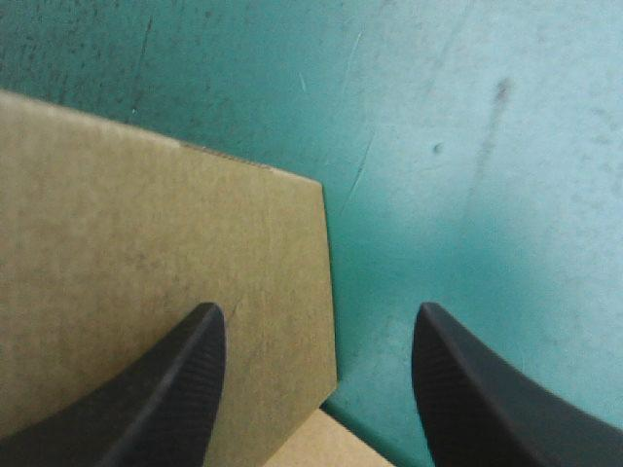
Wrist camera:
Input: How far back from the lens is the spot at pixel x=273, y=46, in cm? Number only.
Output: 25.4
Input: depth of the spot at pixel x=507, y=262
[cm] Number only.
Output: 21.6
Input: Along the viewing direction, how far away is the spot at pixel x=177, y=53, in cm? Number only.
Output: 27.2
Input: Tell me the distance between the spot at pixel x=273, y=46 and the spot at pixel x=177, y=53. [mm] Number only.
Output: 58
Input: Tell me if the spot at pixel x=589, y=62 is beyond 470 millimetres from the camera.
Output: No.
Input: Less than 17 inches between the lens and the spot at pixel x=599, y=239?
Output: Yes.
